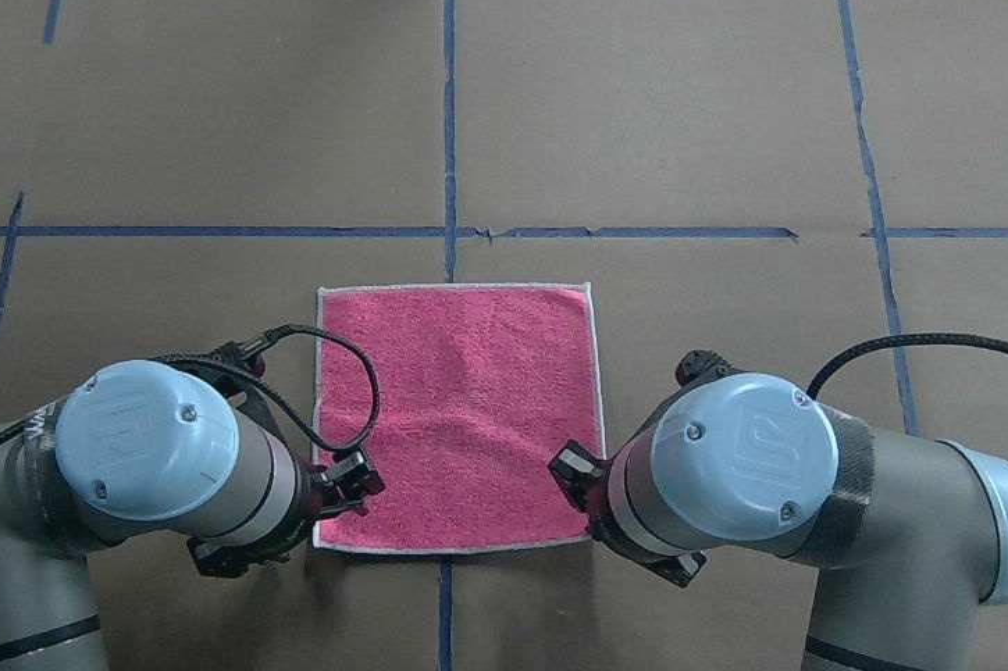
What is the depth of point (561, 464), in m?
0.680
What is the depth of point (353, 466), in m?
0.679
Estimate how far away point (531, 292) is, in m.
0.881
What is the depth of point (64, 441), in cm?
46.5
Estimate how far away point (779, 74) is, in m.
0.965
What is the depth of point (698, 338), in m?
0.860
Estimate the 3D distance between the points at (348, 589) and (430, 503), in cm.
9.6
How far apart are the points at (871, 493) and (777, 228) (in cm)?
48.5
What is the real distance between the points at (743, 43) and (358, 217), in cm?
42.7
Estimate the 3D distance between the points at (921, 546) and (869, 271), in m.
0.482
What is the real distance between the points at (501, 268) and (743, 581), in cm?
34.0
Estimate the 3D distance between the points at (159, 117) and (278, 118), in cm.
11.5
